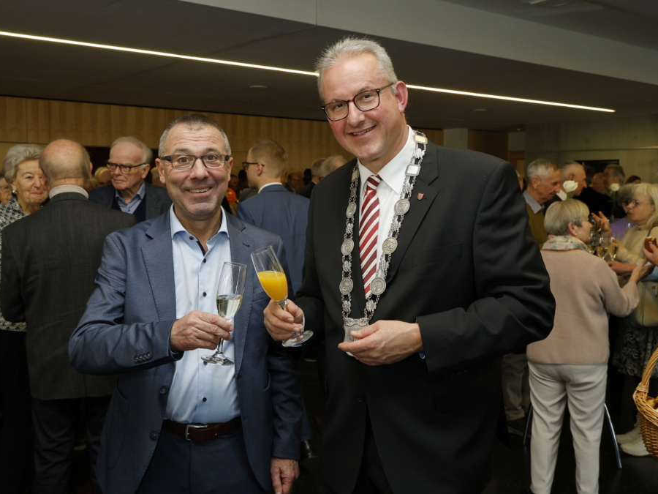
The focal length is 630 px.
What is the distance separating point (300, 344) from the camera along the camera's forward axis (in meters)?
1.82

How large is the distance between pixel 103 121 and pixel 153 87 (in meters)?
2.59

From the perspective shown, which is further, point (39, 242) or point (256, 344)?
point (39, 242)

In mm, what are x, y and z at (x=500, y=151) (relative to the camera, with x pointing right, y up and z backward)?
(4684, 2600, -17391)

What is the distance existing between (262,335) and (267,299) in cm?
11

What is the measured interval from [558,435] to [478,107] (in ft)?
30.0

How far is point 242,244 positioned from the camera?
2.06m

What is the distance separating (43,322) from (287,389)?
145cm

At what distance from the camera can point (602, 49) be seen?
812cm

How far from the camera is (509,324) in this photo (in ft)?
5.16

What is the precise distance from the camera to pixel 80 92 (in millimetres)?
9996

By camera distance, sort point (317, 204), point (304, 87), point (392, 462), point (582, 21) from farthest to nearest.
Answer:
point (304, 87) → point (582, 21) → point (317, 204) → point (392, 462)

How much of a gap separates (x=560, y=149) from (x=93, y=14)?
12.0 metres

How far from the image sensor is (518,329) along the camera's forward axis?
5.22 ft

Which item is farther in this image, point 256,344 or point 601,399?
point 601,399

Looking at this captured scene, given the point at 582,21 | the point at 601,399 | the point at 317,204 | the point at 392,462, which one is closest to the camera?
the point at 392,462

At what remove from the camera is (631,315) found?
432cm

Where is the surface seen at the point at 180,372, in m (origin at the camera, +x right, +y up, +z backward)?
(-0.45, -0.38, -1.88)

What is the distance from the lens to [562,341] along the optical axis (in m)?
3.50

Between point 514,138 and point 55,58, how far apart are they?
13.5 metres

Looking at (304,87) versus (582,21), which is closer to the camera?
(582,21)

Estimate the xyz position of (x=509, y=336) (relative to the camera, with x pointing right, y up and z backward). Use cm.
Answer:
(45, -22, -159)

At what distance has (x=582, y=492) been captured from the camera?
11.8 ft
